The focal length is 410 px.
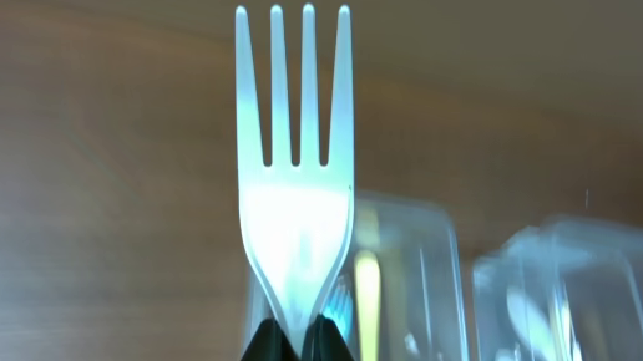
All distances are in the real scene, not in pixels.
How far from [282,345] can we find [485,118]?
0.444 m

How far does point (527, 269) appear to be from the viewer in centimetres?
39.9

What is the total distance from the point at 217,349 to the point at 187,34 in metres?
0.281

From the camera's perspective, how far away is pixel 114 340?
26.6 centimetres

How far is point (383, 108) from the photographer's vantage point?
0.422 metres

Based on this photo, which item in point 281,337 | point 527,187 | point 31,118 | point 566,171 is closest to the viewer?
point 281,337

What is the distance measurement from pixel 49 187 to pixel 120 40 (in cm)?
14.7

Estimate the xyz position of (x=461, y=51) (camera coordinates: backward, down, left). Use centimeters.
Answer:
(-44.0, -13.6, -14.8)

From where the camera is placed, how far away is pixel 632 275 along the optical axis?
0.351 meters

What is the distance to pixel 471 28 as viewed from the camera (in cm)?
43.3

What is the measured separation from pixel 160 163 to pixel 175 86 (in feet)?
0.249

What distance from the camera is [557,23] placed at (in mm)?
446

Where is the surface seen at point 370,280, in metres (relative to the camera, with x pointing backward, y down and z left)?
(-0.345, 0.086, -0.041)

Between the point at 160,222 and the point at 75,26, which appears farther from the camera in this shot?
the point at 75,26

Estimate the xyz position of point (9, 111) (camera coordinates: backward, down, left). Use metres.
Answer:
(-0.301, -0.054, 0.242)

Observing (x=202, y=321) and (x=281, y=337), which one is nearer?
(x=281, y=337)

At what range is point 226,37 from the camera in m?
0.386

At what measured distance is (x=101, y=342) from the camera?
0.263 m

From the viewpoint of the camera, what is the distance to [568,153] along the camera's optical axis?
1.605ft

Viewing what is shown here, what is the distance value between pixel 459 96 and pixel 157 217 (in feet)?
1.129

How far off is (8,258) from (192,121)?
0.170 meters

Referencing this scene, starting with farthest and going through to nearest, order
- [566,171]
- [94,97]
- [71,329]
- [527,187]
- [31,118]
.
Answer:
[566,171] → [527,187] → [94,97] → [31,118] → [71,329]

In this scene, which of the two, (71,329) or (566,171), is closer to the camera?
(71,329)
